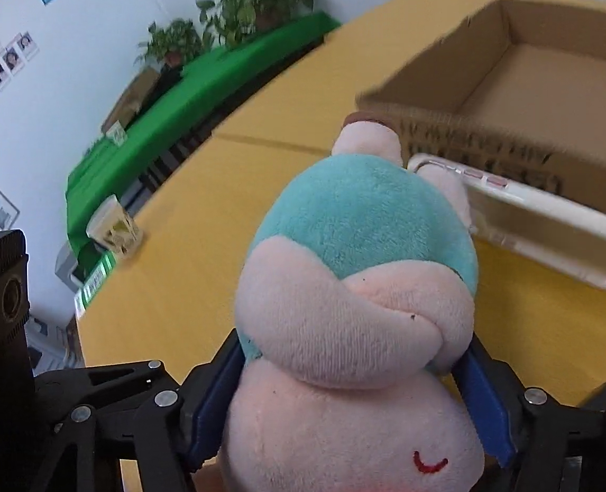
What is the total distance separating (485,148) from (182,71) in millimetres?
1764

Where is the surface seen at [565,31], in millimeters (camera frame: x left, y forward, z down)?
(-335, 252, -292)

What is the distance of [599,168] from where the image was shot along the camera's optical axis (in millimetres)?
108

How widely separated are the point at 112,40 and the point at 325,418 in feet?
7.671

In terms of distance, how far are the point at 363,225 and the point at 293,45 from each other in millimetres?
1168

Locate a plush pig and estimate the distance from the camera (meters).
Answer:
(349, 354), 0.073 meters

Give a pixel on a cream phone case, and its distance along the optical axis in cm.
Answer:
(550, 238), 13.5 cm

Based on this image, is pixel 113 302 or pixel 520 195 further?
pixel 113 302

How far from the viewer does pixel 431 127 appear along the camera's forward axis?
0.180 m

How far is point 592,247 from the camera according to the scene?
0.114m

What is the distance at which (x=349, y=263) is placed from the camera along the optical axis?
0.298 ft

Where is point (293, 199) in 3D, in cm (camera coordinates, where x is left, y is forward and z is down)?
(0.3, 9.8, -1.4)

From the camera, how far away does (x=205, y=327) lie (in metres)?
0.292

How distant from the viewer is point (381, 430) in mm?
70

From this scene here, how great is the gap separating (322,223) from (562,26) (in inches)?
18.24

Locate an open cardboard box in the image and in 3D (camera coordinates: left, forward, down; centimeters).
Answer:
(587, 90), at (-31.2, 22.7, -18.1)

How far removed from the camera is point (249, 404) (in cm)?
7.8

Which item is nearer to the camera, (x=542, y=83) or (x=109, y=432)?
(x=109, y=432)

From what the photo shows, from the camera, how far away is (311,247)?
92 millimetres

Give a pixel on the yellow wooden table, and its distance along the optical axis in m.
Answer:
(201,259), 0.359 m

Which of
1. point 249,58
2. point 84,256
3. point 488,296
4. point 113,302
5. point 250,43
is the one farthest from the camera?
point 250,43
